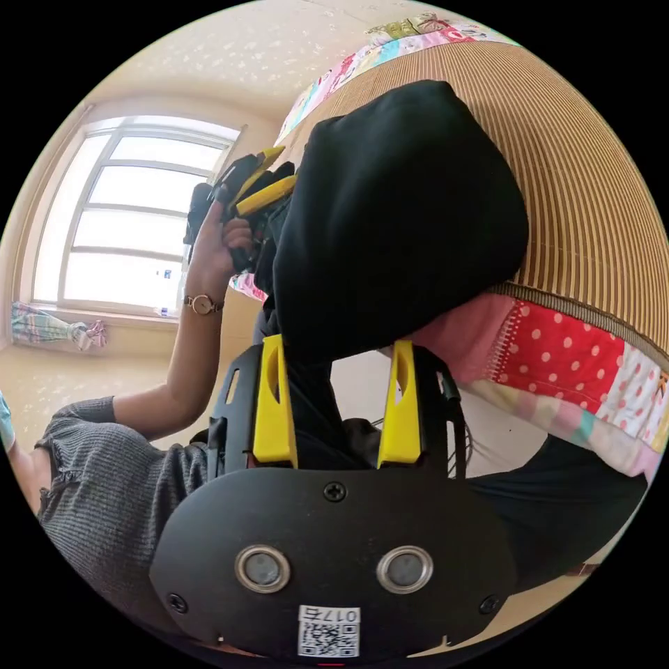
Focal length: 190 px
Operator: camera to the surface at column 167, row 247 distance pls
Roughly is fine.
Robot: It's roughly 113 centimetres from the lens.
